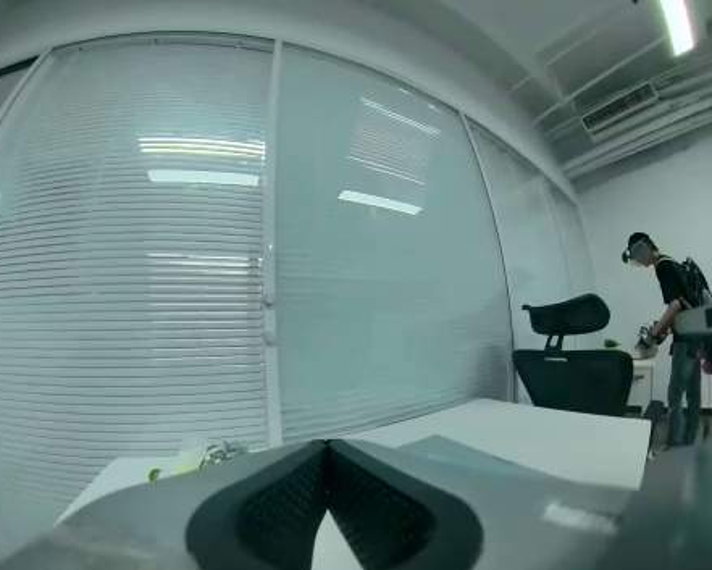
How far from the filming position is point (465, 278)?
0.966 meters

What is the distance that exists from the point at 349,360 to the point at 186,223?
22.78 inches

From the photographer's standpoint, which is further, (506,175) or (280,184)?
(506,175)

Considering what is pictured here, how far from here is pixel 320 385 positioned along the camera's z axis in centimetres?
60.5

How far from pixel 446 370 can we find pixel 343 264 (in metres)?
0.520

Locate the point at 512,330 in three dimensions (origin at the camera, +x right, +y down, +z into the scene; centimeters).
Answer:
(74.1, 19.5, 106.2)

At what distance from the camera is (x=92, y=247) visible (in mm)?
405

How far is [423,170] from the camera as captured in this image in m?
1.005

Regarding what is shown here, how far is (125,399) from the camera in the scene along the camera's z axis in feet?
1.198

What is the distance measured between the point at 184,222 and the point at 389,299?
630mm

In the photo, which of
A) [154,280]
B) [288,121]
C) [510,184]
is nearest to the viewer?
[154,280]

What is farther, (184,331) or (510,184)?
(510,184)

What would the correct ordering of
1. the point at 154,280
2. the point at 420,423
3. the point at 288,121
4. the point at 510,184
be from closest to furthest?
the point at 154,280 < the point at 420,423 < the point at 288,121 < the point at 510,184

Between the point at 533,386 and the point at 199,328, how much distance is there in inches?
49.83

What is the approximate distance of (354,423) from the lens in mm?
622

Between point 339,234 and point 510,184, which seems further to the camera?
point 510,184

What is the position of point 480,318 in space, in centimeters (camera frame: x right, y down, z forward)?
(51.2, 13.0, 96.2)

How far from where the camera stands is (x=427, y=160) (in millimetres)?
1037

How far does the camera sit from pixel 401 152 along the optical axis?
968 mm

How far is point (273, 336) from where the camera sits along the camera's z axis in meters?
0.563

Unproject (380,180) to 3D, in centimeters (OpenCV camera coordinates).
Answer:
(9.3, -38.1, 87.0)

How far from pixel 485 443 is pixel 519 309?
85.0cm

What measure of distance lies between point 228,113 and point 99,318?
0.737 m
